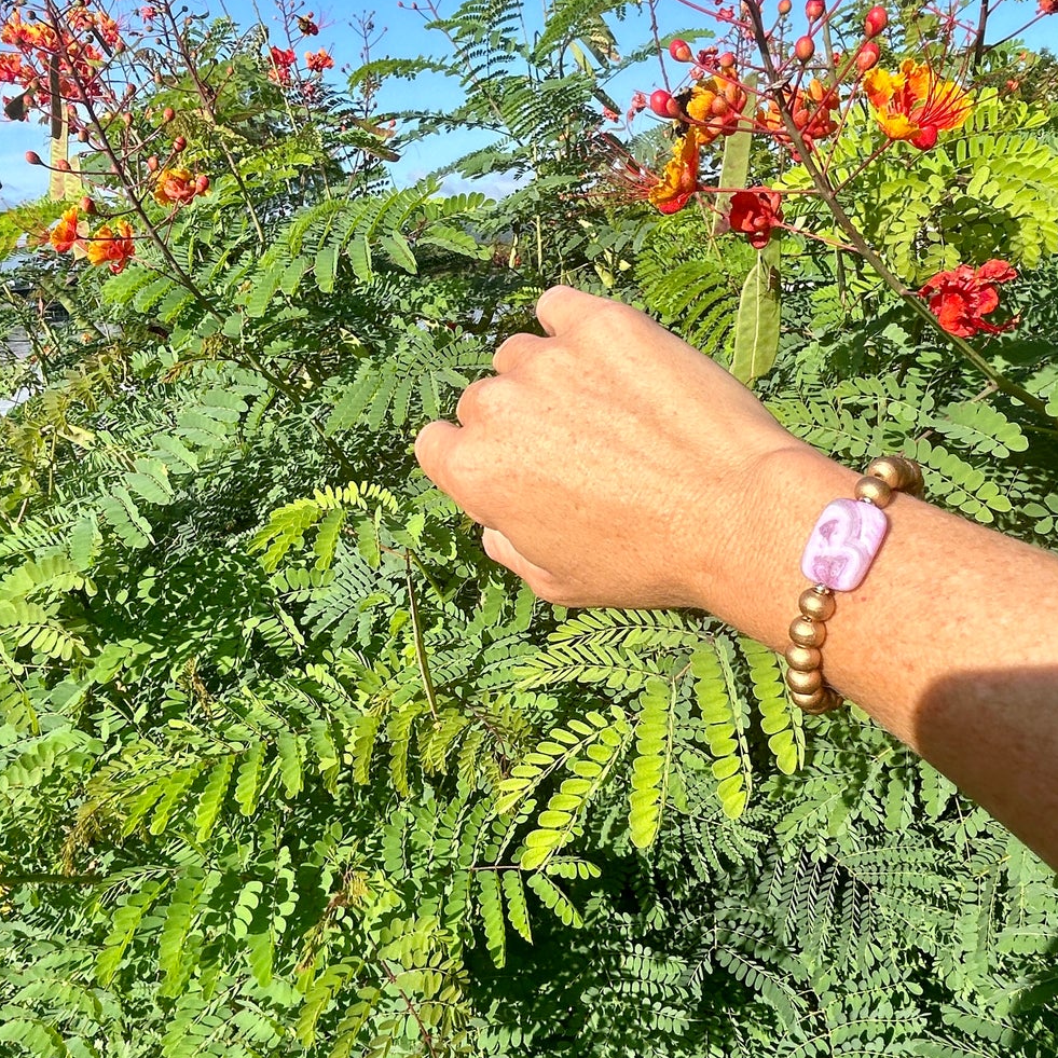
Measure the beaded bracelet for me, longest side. 72 mm.
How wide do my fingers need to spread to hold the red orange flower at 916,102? 49 mm.
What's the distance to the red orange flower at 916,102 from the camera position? 456 mm.
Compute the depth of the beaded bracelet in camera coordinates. 267 mm.
